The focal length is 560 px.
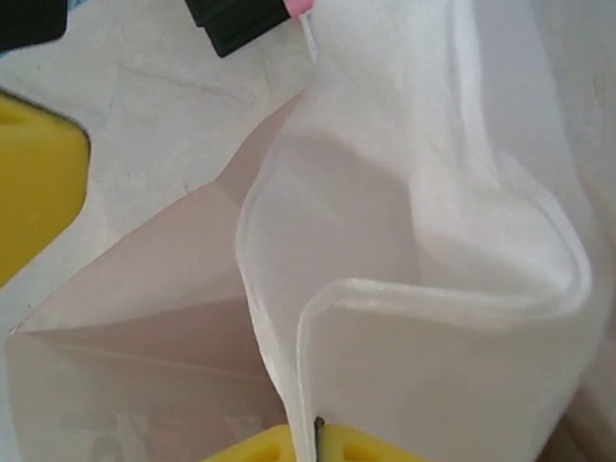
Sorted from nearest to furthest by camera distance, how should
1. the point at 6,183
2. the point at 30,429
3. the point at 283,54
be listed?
the point at 6,183 < the point at 30,429 < the point at 283,54

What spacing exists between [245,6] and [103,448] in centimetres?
37.5

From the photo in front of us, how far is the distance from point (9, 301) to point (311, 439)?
44.1 centimetres

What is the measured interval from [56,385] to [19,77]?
48.1 centimetres

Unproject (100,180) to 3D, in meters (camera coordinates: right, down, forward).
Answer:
(-0.169, -0.041, 0.456)

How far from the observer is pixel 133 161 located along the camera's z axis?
0.452 m

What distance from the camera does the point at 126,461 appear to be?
5.26 inches

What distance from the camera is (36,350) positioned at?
4.97 inches

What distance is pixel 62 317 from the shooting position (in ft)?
0.422

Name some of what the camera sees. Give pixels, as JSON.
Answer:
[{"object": "white napkin", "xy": [425, 201]}]

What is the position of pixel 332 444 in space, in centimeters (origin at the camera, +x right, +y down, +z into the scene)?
(0.4, 3.1, 8.1)

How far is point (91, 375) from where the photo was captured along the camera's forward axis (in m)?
0.137

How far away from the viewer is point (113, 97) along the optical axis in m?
0.479

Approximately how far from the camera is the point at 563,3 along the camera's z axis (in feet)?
1.293

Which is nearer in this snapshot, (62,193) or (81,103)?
(62,193)

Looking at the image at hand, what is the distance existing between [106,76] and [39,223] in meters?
0.454

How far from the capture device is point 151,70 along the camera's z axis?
47.7 centimetres

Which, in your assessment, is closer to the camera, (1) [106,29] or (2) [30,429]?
(2) [30,429]
